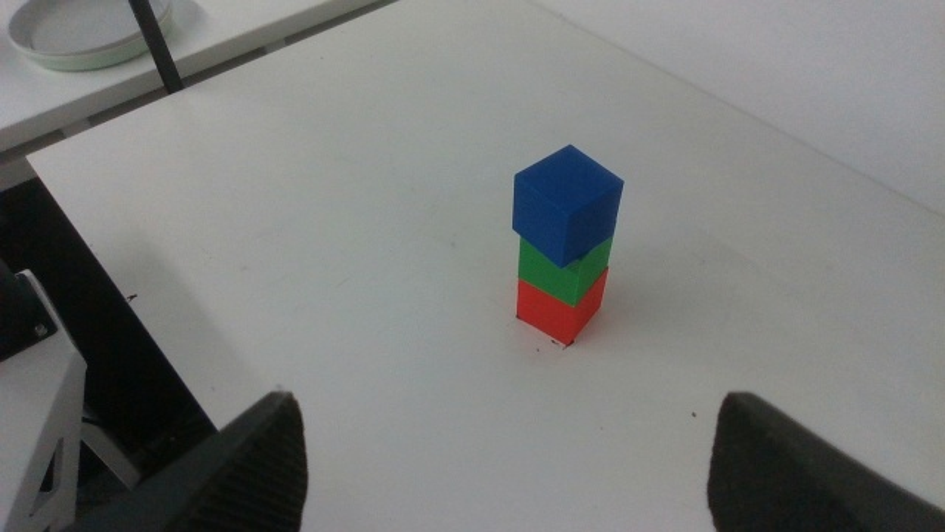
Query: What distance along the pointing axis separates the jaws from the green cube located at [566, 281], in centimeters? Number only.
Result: 33.6
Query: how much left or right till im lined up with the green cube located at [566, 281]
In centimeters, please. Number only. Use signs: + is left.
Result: -6.0
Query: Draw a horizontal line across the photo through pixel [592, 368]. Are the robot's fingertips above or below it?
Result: below
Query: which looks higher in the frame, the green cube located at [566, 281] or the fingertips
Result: the green cube located at [566, 281]
